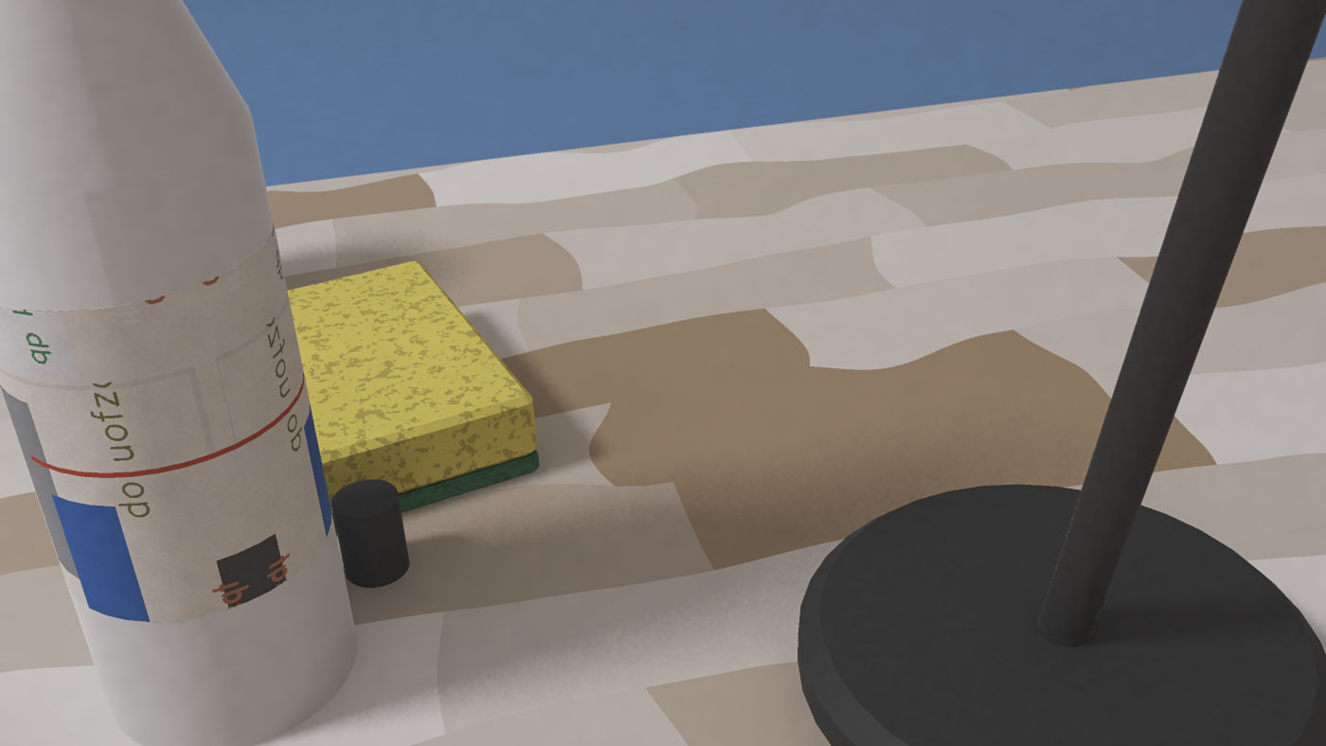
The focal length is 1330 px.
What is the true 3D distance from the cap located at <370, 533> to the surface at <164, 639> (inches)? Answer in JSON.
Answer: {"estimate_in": 2.7}
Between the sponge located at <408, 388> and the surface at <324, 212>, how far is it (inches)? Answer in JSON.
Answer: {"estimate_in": 8.2}
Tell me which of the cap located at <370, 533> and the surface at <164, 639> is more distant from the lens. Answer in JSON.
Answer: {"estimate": "cap located at <370, 533>"}
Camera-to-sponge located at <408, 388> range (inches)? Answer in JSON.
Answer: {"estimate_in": 15.4}
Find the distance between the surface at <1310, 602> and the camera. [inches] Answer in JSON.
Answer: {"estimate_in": 13.2}
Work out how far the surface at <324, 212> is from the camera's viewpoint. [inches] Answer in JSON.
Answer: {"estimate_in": 22.6}
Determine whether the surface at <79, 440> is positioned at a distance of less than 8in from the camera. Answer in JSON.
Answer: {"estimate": false}
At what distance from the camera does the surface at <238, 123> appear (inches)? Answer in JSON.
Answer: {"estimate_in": 10.2}
